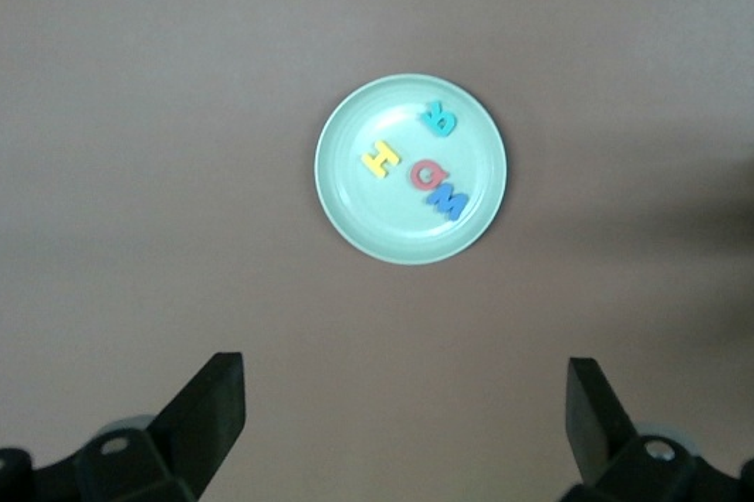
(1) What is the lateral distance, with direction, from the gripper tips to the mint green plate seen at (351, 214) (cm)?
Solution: Left: 8.8 cm
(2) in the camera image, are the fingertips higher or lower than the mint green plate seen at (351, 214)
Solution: Lower
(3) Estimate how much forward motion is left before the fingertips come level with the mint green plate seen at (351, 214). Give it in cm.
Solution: ~42.9 cm
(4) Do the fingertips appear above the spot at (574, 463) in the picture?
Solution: Yes
